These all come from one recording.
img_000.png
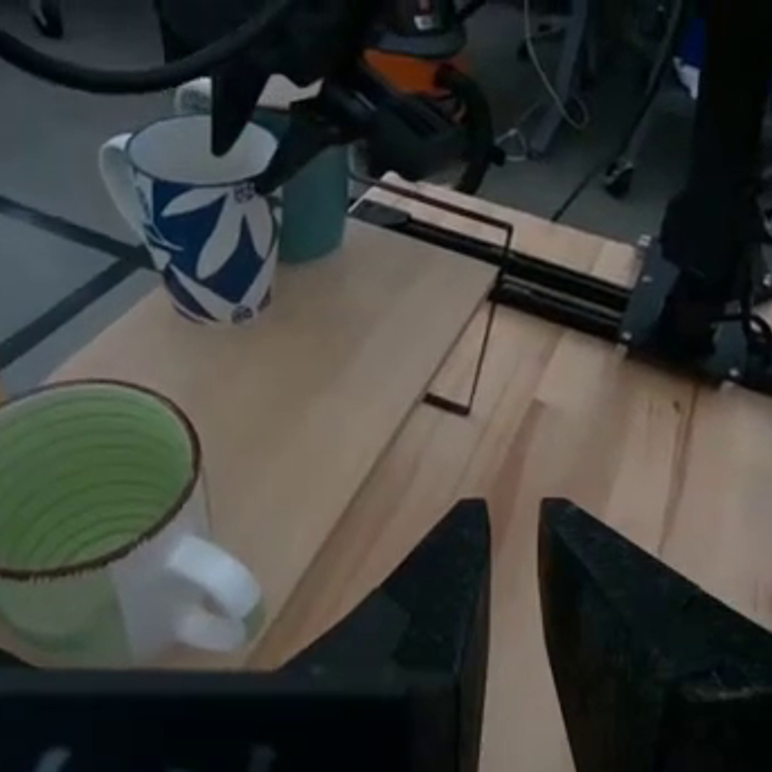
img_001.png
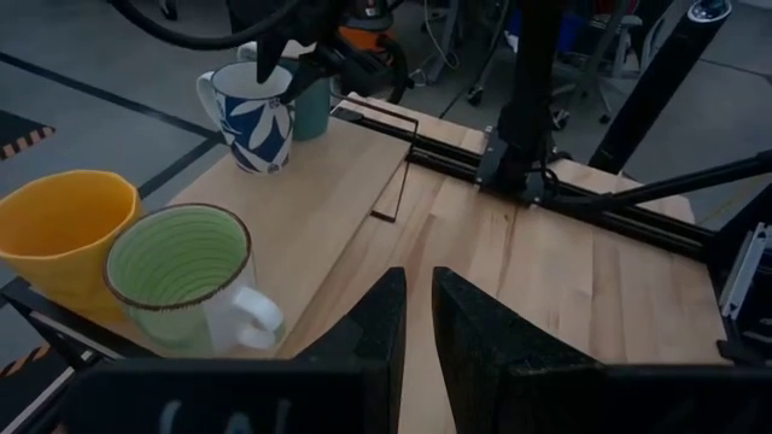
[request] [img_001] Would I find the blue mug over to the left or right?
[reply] left
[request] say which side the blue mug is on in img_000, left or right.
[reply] left
